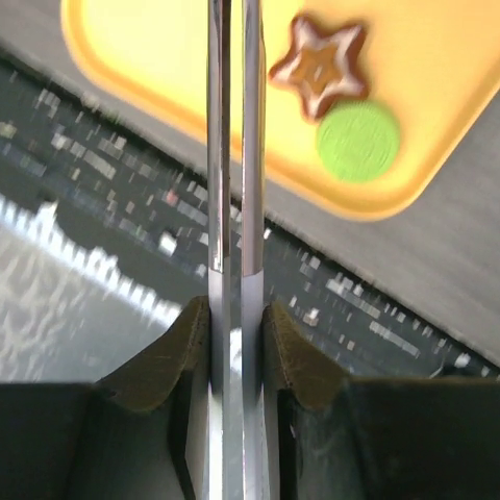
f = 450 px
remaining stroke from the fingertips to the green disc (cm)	11.5
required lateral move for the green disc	right
